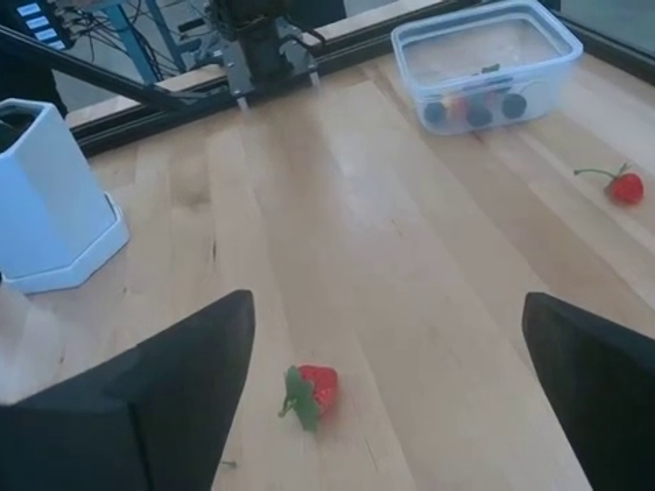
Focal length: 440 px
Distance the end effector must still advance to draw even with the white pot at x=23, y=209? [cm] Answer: ~25.3 centimetres
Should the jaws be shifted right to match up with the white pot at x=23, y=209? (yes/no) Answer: No
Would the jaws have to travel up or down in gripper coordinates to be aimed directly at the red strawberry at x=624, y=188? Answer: Down
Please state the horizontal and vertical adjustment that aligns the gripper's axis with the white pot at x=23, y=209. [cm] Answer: Left 28.6 centimetres and down 4.6 centimetres
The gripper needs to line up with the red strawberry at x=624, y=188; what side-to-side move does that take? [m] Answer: Right 0.207 metres
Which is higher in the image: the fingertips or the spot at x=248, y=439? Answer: The fingertips
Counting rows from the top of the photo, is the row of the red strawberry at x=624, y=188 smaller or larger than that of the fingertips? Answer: Smaller
